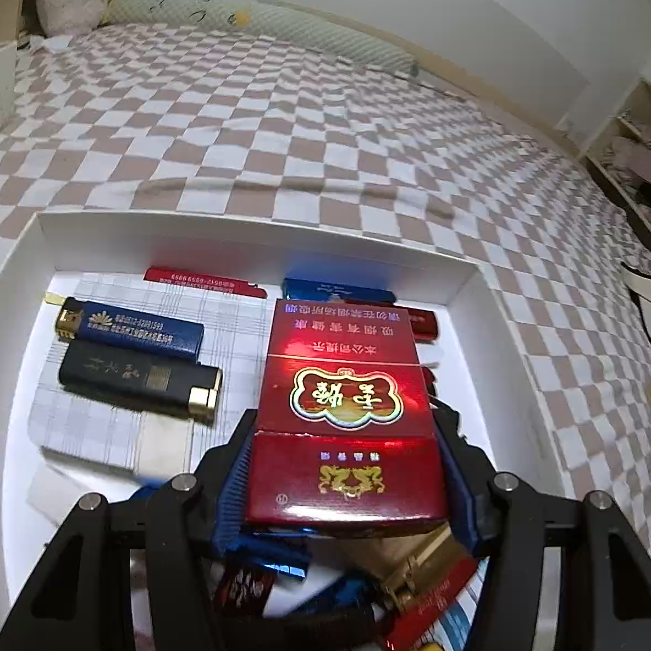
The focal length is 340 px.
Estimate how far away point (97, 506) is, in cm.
6.0
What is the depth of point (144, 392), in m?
0.124
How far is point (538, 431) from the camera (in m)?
0.178
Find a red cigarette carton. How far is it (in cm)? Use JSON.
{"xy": [346, 451], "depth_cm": 9.2}
